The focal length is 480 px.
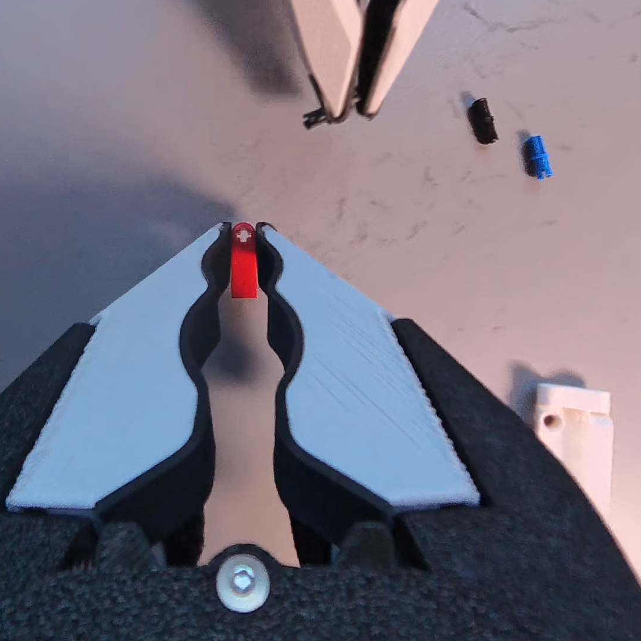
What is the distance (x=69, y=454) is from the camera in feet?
0.219

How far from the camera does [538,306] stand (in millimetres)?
186

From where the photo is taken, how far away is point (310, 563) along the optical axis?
0.165 m

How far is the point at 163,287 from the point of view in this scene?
0.101 meters

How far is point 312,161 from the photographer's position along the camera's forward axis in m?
0.163

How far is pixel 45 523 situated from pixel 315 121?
131mm

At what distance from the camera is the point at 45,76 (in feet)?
0.456

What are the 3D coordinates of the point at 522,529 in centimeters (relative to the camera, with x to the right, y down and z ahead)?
(2.5, 2.6, 6.8)

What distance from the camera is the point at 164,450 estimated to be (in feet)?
0.227

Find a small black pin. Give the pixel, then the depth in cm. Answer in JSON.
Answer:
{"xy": [316, 116], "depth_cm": 14.7}

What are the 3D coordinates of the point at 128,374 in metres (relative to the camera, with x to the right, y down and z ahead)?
(-0.034, 0.009, 0.080)

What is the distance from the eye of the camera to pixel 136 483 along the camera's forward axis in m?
0.065
